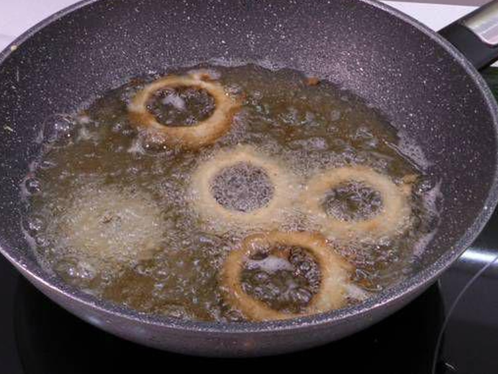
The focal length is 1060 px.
[INFO] the battered onion ring at (302, 240) major axis length: 73 millimetres
[INFO] distance the battered onion ring at (302, 240) to the pan rim at (248, 326): 123 millimetres
[INFO] the battered onion ring at (302, 240) or the pan rim nearer camera: The pan rim
